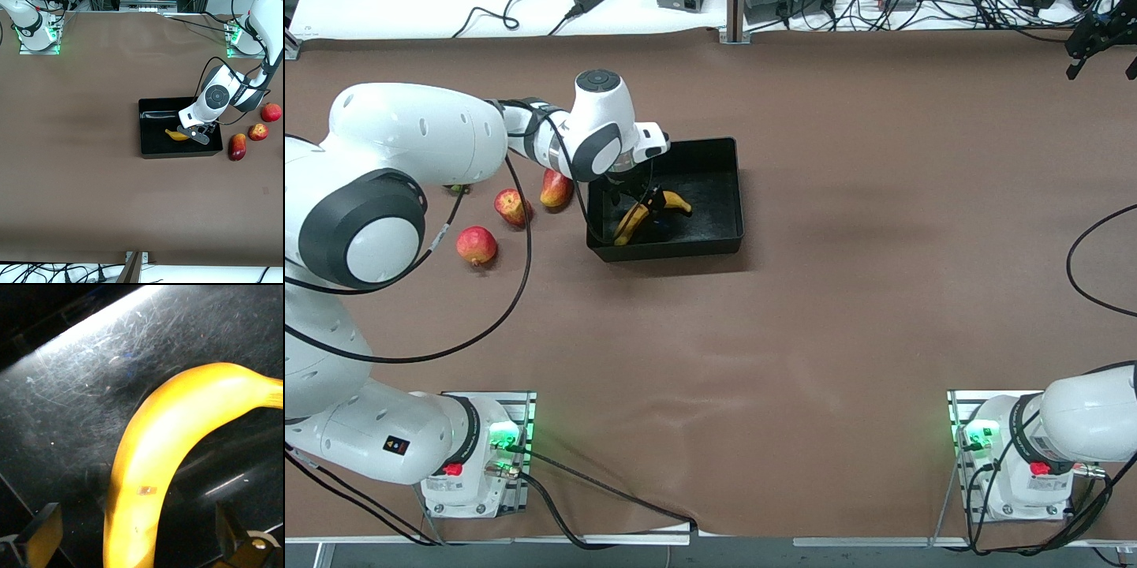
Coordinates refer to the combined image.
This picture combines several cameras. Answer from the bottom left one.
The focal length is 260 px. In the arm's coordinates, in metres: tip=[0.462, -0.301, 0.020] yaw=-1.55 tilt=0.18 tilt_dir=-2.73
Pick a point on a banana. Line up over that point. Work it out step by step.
Banana: at (182, 419)
Spot straight below the gripper: (140, 507)
Gap right in the image ≈ 0.024 m
Gap up in the image ≈ 0.059 m
Image right, in the arm's axes = (cos(yaw), sin(yaw)) = (cos(-1.55), sin(-1.55)) = (0.021, -1.000)
Image up, in the arm's axes = (-sin(yaw), cos(yaw)) = (1.000, 0.021)
Move = gap right × image right + gap up × image up = 0.024 × (0.021, -1.000) + 0.059 × (1.000, 0.021) = (0.060, -0.023) m
Target = tip + move = (0.462, -0.301) + (0.060, -0.023) = (0.522, -0.324) m
Length of the move = √(0.060² + (-0.023)²) = 0.064 m
Lined up before the move (within 0.02 m)? 0.064 ≥ 0.02, so no
